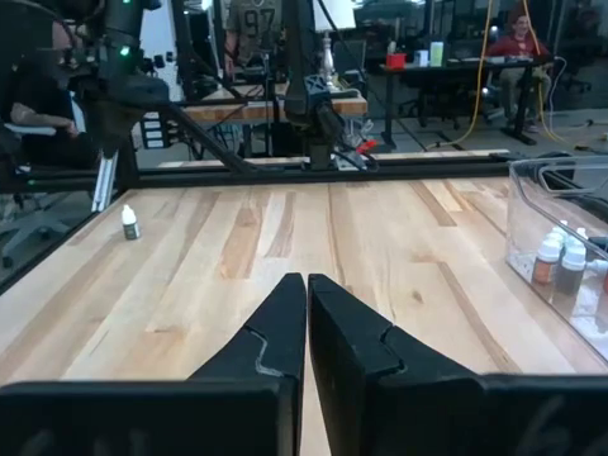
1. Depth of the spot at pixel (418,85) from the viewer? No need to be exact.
351 centimeters.
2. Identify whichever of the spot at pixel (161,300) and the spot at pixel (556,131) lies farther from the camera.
The spot at pixel (556,131).
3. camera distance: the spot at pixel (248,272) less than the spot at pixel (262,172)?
Yes.
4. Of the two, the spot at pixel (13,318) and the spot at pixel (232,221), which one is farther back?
The spot at pixel (232,221).
